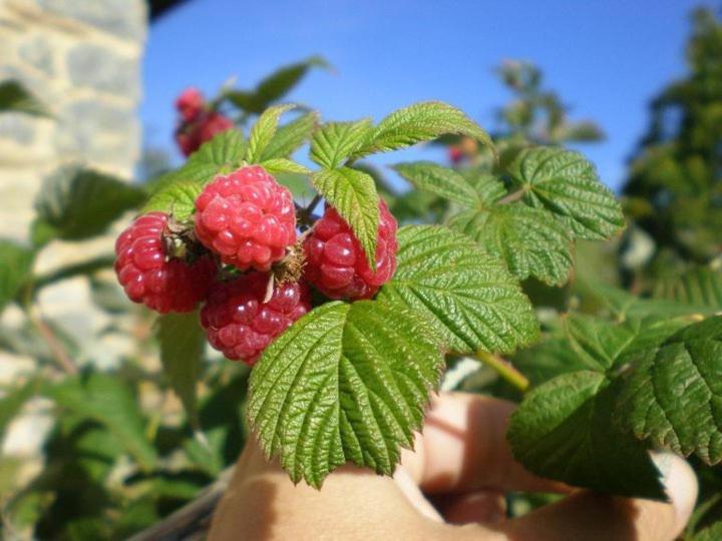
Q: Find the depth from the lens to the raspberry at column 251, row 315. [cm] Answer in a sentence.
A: In camera coordinates, the raspberry at column 251, row 315 has a depth of 21.6 centimetres.
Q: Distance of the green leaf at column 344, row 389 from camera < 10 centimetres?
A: no
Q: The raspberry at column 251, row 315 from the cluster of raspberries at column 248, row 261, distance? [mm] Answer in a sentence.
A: The direct distance between the raspberry at column 251, row 315 and the cluster of raspberries at column 248, row 261 works out to 13 millimetres.
